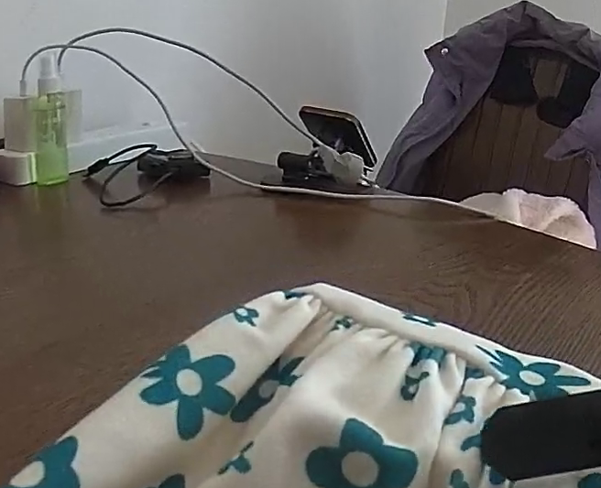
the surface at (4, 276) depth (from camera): 40 centimeters
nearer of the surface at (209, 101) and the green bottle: The green bottle
